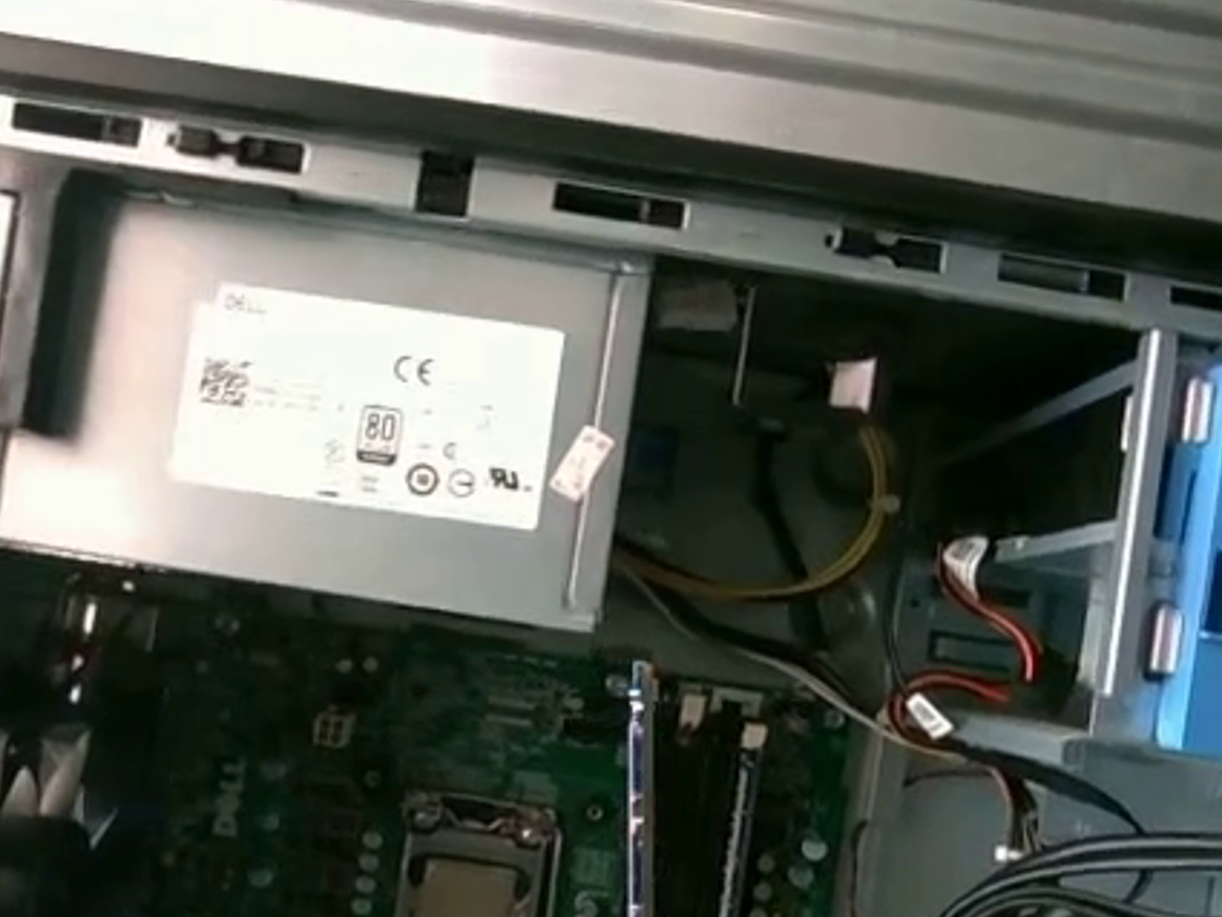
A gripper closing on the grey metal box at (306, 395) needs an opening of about 7.9 cm.
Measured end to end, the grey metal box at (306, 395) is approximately 11.7 cm.
